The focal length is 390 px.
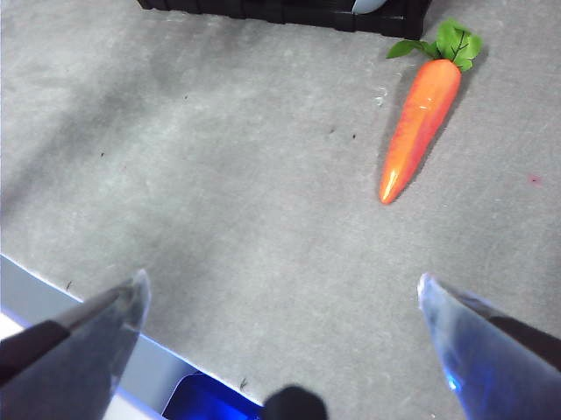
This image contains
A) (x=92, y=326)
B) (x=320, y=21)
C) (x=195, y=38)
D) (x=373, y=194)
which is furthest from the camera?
(x=195, y=38)

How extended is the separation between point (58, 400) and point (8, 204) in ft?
1.619

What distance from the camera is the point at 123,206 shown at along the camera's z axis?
1.416ft

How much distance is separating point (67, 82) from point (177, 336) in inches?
15.95

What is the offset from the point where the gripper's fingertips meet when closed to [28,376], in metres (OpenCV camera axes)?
(-0.050, 0.007, -0.058)

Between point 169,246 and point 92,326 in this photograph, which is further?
point 169,246

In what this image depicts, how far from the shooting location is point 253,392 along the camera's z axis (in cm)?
31.9

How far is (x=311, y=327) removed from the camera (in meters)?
0.327

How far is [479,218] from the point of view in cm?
32.6

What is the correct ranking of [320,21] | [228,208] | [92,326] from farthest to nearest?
[320,21], [228,208], [92,326]

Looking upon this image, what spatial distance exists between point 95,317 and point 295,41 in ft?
1.414

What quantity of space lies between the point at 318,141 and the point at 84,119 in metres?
0.314

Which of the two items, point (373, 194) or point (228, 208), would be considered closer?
point (373, 194)

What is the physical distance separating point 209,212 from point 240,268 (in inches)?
2.77

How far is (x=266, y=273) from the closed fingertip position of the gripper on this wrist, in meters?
0.226

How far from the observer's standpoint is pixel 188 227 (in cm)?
39.8

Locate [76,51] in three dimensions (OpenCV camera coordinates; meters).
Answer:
(-0.305, -0.228, 0.574)

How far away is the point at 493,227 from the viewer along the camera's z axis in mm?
320

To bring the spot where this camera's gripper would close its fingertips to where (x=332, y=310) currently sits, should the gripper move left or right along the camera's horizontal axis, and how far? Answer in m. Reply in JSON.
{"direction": "right", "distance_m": 0.038}

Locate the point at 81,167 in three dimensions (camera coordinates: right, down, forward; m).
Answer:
(-0.246, -0.049, 0.473)

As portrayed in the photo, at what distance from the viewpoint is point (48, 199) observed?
0.466 meters

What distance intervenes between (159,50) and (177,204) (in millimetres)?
239

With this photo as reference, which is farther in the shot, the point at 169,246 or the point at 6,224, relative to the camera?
the point at 6,224

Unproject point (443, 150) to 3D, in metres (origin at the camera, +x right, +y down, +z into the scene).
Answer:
(0.141, -0.053, 0.359)

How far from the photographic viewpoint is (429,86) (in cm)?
34.8

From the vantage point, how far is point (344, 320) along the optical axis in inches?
12.70

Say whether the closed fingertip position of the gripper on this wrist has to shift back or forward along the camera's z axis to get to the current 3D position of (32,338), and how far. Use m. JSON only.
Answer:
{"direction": "back", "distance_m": 0.047}
